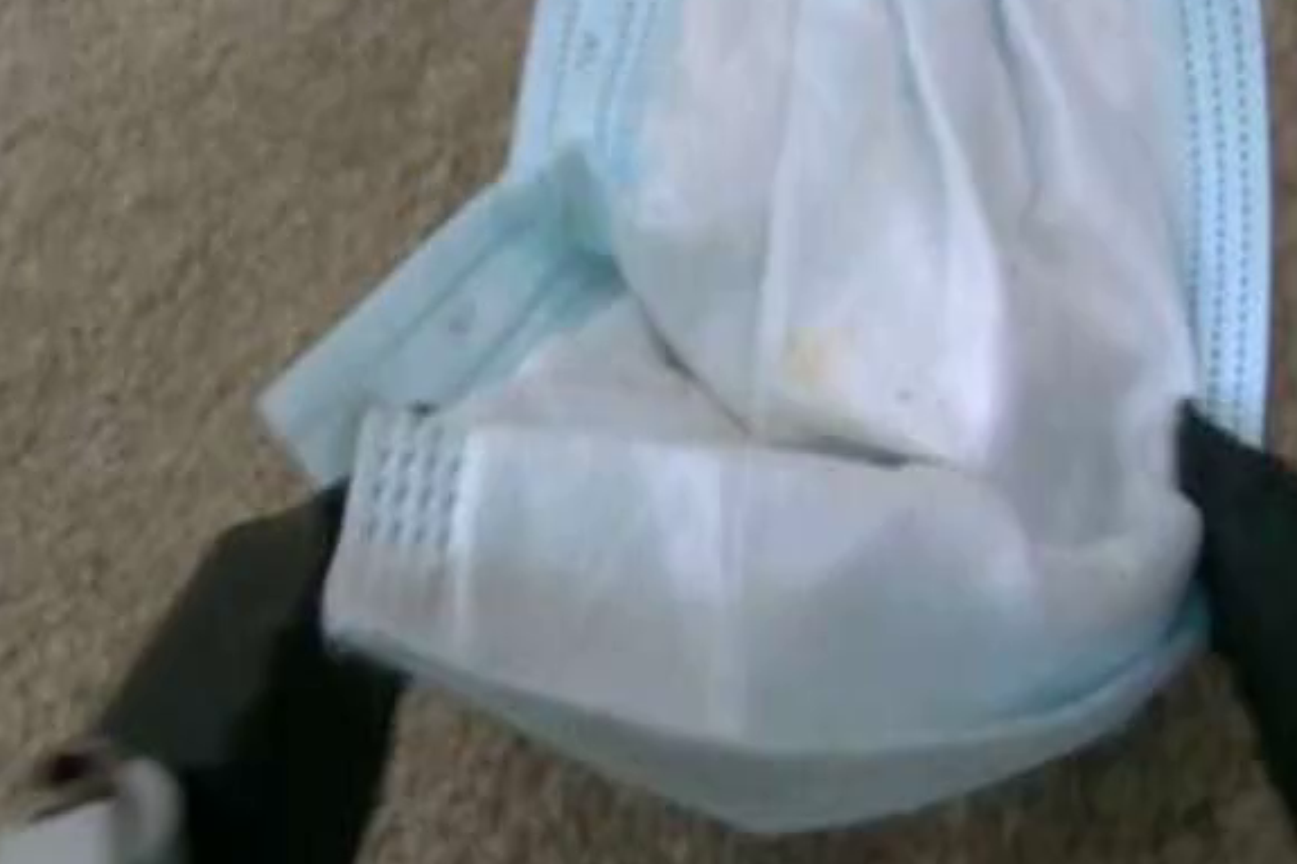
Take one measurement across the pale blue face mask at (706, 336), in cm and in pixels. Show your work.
Real size ≈ 12.4 cm
Opposite edges: (263, 397), (1266, 259)
Size in pixels = √((1266 − 263)² + (397 − 259)²) = 1012 px
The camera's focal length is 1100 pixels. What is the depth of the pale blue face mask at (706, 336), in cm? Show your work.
Distance from the camera = focal length × real size / size in pixels = 1100 × 12.4 / 1012 = 13.5 cm
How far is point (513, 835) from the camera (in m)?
0.134
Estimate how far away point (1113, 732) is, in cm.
12.5
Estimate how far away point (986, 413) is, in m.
0.118
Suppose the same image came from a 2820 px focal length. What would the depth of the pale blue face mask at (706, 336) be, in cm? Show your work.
Distance from the camera = focal length × real size / size in pixels = 2820 × 12.4 / 1012 = 34.6 cm
